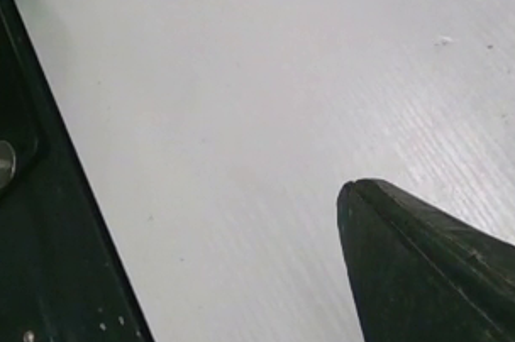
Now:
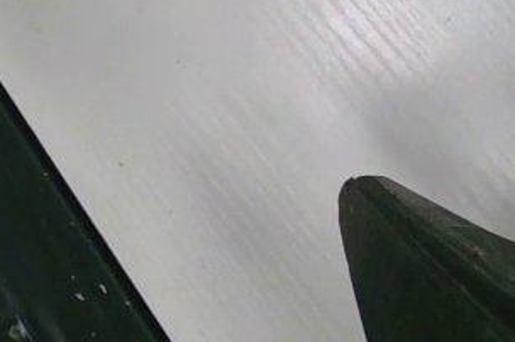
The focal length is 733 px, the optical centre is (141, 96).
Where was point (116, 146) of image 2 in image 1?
[149, 203]
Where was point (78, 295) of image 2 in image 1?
[101, 325]
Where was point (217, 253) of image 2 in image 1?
[210, 295]
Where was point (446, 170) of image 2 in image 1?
hidden
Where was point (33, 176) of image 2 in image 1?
[84, 223]
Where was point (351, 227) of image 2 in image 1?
on the gripper
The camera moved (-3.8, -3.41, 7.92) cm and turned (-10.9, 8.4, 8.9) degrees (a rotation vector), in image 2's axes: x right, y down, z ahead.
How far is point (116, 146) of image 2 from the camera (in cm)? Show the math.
Match in image 1: (149, 203)
Lens distortion: small
Corrected for the turn = (149, 203) rotated by (10.9, -8.4, -8.9) degrees = (47, 69)
Disparity in y = 69 - 146 = -77 px
Pixels from centre = 69 - 96 = -27 px
Depth = (focal length · move down - pixels from centre · move ahead) / disparity = (733 · (-3.41) - (-27) · 7.92) / (-77) = (-2499.53 - (-213.84)) / (-77) = -2285.69 / (-77) = 29.7 cm
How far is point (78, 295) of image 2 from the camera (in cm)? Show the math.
Match in image 1: (101, 325)
Lens distortion: small
Corrected for the turn = (101, 325) rotated by (10.9, -8.4, -8.9) degrees = (20, 193)
Disparity in y = 193 - 295 = -102 px
Pixels from centre = 193 - 96 = 97 px
Depth = (focal length · move down - pixels from centre · move ahead) / disparity = (733 · (-3.41) - 97 · 7.92) / (-102) = (-2499.53 - 768.24) / (-102) = -3267.77 / (-102) = 32.0 cm
